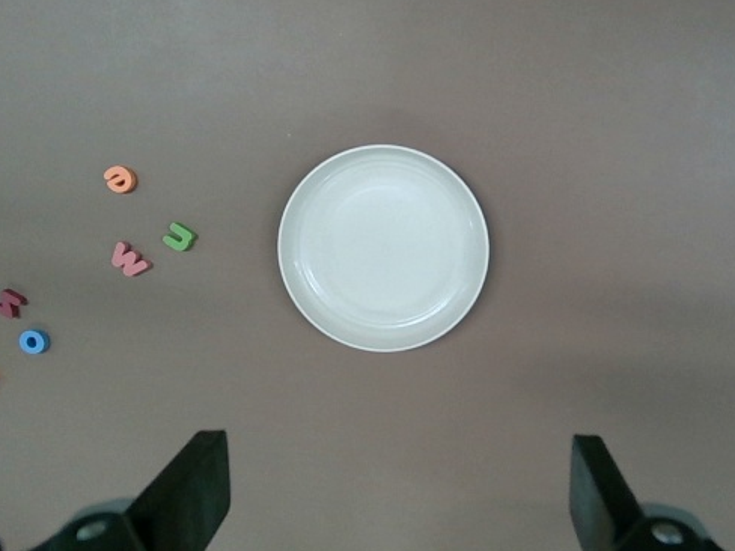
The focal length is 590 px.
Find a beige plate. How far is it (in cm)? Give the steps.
Position in the image: (383, 250)
Endpoints: (277, 248), (490, 248)
Size in the image = 490 - 277 = 213 px
Actual size ≈ 20.0 cm
Depth = focal length × actual size / size in the image = 590 × 20.0 / 213 = 55.4 cm
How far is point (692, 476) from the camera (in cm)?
60.6
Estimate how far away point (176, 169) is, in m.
0.565
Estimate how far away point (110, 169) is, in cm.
55.8
